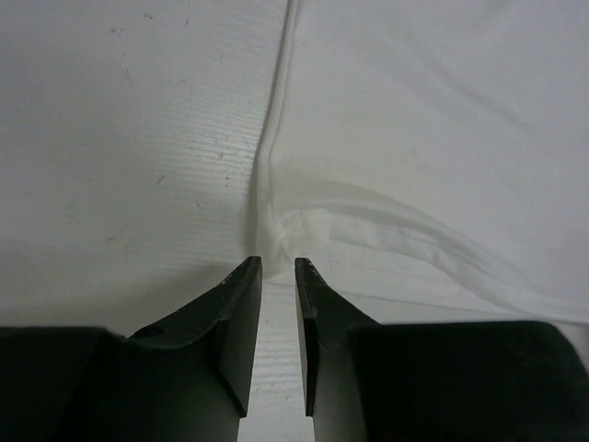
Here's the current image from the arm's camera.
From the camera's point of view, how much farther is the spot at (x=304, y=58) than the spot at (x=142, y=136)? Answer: around 1.2 inches
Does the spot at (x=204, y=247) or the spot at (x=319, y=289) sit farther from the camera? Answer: the spot at (x=204, y=247)
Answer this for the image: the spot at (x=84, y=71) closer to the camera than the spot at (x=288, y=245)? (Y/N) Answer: Y
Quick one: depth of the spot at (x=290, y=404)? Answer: around 7.3 inches
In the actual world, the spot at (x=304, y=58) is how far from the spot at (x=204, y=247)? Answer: around 4.2 inches
